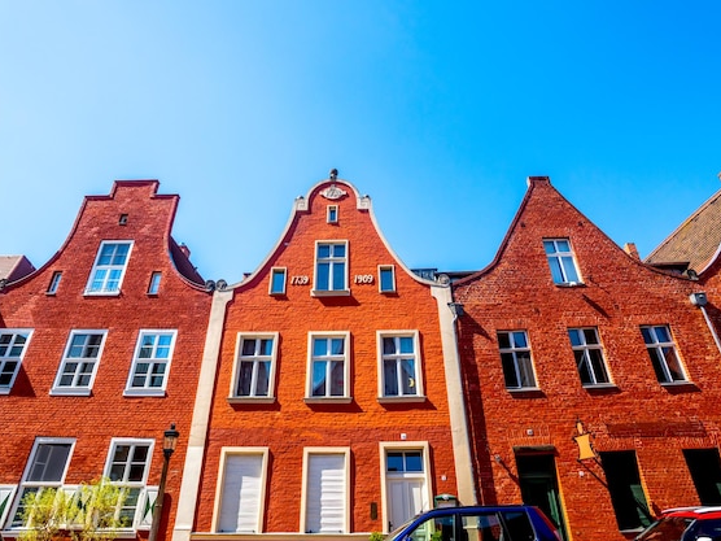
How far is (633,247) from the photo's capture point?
2147 centimetres

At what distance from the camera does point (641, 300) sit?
1541 centimetres

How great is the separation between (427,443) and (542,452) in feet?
10.8

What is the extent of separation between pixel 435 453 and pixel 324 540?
376 centimetres

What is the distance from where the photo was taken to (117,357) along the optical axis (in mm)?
14535

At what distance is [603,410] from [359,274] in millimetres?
8907

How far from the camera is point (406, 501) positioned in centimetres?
1224

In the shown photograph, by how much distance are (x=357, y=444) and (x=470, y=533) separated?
19.4ft

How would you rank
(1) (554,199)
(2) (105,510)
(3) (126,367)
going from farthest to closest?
(1) (554,199) → (3) (126,367) → (2) (105,510)

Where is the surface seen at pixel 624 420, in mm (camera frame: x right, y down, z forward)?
(7808, 4459, 13156)

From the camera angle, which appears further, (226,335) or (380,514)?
(226,335)

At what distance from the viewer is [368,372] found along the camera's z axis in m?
14.2

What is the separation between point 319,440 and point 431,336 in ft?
16.0

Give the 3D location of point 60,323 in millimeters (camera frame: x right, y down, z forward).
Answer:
(-10397, 1847, 15263)

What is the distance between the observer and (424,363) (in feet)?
47.0

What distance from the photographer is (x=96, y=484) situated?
39.8 ft

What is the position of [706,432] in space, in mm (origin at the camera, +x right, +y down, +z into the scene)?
(10056, 4724, 12951)

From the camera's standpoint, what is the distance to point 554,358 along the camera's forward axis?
14.3 metres

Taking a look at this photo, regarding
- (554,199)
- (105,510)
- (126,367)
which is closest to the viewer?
(105,510)

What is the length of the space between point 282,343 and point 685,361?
13.0 meters

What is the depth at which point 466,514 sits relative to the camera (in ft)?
24.9

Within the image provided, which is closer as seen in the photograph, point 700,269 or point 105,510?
point 105,510

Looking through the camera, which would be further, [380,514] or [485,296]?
[485,296]
